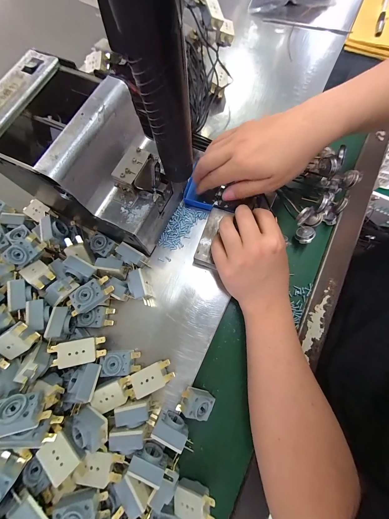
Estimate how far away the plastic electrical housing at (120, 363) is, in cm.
25.1
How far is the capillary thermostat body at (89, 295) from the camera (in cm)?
25.2
